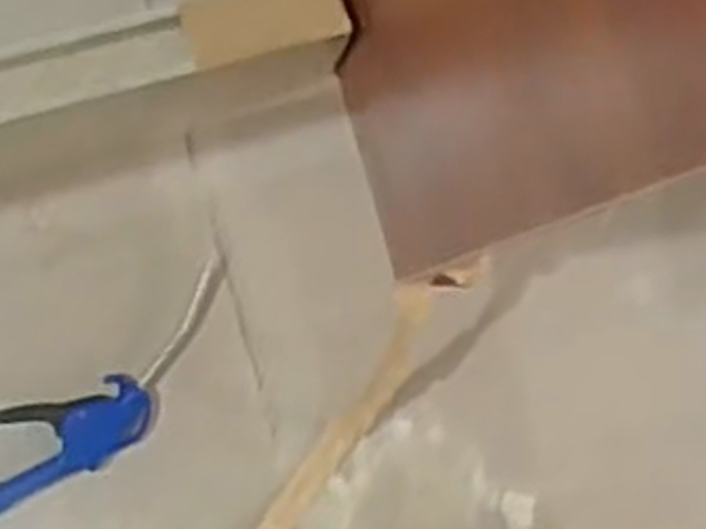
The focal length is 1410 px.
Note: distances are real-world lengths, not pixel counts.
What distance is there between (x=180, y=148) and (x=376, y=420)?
9.97 inches

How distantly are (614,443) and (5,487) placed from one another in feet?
1.524

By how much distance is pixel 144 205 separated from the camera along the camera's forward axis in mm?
1073

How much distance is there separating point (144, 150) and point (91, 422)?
20.7 centimetres

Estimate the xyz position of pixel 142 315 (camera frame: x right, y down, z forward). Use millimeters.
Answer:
(-162, 39, 1087)

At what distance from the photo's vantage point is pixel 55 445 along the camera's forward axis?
105.8 centimetres

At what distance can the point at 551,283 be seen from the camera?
107.8 centimetres

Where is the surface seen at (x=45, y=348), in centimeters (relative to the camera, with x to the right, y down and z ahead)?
(-23.6, 6.4, 108.8)

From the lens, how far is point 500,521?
109.3 cm

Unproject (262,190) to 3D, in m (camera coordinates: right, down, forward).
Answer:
(-0.069, -0.056, 1.070)

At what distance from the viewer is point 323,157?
1062 mm

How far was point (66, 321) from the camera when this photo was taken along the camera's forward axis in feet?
3.557

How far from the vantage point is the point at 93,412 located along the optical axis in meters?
1.064

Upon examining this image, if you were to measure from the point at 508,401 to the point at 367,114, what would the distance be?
33.2 centimetres

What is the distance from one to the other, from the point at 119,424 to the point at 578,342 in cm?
35.5

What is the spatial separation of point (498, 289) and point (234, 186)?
0.217 metres

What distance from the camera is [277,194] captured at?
3.511 ft

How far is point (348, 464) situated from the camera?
1.091 metres
